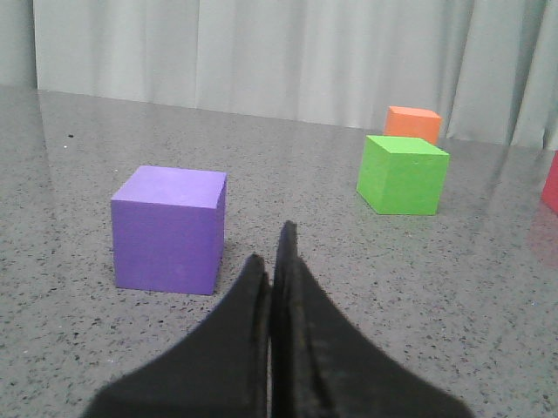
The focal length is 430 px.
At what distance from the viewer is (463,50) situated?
692mm

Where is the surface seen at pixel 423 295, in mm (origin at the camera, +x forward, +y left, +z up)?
(287, -96, -71)

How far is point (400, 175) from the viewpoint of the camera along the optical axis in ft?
1.290

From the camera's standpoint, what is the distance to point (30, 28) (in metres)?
0.740

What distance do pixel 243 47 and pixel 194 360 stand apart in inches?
27.73

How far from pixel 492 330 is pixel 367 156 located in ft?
0.702

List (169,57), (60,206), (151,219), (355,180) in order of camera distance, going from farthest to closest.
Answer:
(169,57) → (355,180) → (60,206) → (151,219)

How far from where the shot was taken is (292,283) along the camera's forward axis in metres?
0.100

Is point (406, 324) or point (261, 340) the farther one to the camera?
point (406, 324)

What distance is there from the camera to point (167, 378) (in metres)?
0.061

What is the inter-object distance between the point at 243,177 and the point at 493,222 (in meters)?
0.255

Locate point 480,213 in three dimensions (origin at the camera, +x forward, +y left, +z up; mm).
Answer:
(432, -202, -24)

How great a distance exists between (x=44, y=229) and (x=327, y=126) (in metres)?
0.505

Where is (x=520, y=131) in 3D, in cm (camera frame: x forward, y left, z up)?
(72.7, -40.5, 9.9)

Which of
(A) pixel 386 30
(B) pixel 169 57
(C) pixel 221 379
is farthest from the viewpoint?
(B) pixel 169 57

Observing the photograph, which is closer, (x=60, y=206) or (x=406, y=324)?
(x=406, y=324)

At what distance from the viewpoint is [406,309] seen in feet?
0.889

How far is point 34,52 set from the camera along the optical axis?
757 mm

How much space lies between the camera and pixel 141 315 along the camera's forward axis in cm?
24.1

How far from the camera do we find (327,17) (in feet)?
2.282

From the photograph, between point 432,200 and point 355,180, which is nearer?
point 432,200

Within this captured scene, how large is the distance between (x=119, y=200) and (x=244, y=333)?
0.604 feet

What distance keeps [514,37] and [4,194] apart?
715 mm
